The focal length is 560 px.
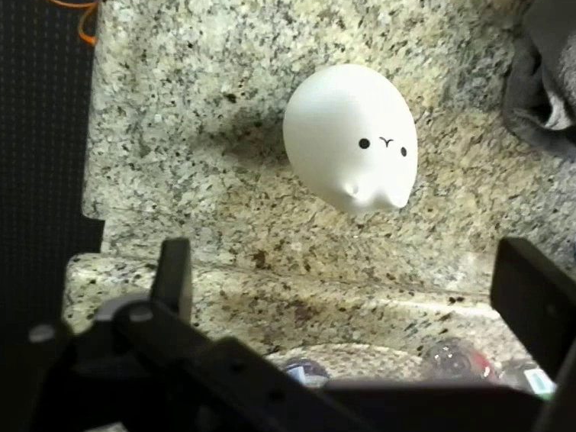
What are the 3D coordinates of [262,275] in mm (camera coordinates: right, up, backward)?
(-28, -62, -590)

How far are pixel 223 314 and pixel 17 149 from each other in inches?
47.21

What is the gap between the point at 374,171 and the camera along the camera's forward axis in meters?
0.463

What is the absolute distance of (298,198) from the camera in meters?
0.648

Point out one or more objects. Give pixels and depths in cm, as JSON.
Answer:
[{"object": "speckled granite countertop", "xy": [208, 22], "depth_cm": 50.2}]

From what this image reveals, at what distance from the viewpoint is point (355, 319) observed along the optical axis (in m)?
0.615

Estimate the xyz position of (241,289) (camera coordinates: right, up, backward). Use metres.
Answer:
(-0.048, -0.075, -0.566)

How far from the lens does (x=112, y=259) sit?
545 mm

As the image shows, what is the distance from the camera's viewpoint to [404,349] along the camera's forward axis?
66.3cm

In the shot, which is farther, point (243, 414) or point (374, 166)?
point (374, 166)

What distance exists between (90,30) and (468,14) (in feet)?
3.530

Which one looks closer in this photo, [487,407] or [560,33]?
[487,407]

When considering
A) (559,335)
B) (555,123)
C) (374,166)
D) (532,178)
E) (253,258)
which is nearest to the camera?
(559,335)

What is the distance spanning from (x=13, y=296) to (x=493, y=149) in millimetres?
1721

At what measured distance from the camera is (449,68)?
57.1 centimetres

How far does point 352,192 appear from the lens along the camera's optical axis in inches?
18.19

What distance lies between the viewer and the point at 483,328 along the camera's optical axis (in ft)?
2.161

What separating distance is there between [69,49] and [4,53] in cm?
16.1
